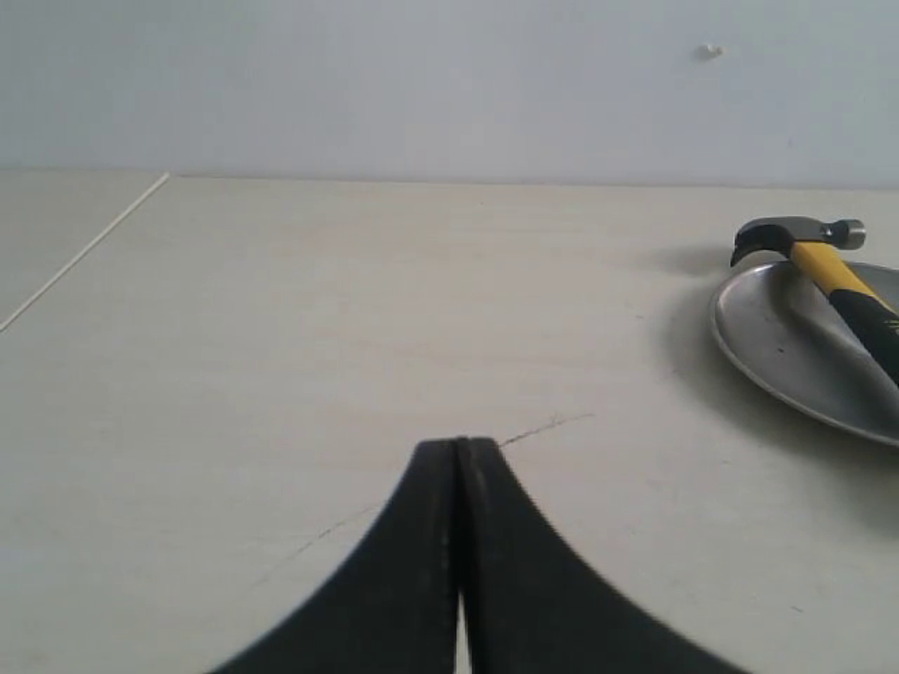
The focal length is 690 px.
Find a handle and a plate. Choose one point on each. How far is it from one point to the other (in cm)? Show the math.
Handle: pixel (868, 316), depth ~ 41.4 cm
Plate: pixel (778, 330), depth ~ 45.3 cm
Difference in the image plane ~ 3.5 cm
Depth difference = 45.3 - 41.4 = 3.9 cm
Distance = sqrt(difference in the image plane**2 + depth difference**2) = sqrt(3.5**2 + 3.9**2) = 5.2 cm
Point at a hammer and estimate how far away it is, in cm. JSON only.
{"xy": [806, 242], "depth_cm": 49.8}
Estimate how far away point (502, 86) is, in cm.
62.3
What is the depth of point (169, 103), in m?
0.668
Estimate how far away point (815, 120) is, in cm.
61.5
